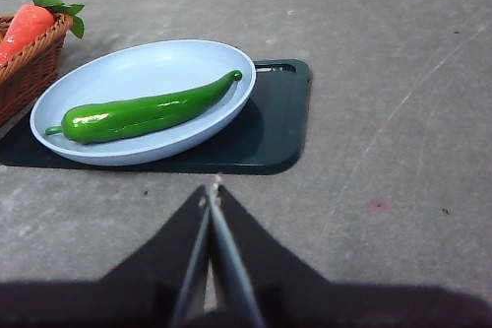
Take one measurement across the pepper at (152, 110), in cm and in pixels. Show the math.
Physical span ≈ 15.3 cm
Edge pixels: (47, 134), (224, 94)
Span in pixels = √((224 - 47)² + (134 - 94)²) = 181 px
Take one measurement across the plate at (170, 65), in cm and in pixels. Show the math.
Physical span ≈ 18.9 cm
Edge pixels: (31, 131), (255, 75)
Span in pixels = √((255 - 31)² + (131 - 75)²) = 231 px
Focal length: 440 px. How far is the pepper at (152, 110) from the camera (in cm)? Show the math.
Depth = focal length · physical span / span in pixels = 440 · 15.3 / 181 = 37.2 cm
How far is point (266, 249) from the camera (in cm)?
9.1
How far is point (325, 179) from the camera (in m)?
0.304
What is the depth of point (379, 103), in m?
0.365
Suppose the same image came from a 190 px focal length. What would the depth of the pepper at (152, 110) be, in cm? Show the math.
Depth = focal length · physical span / span in pixels = 190 · 15.3 / 181 = 16.1 cm
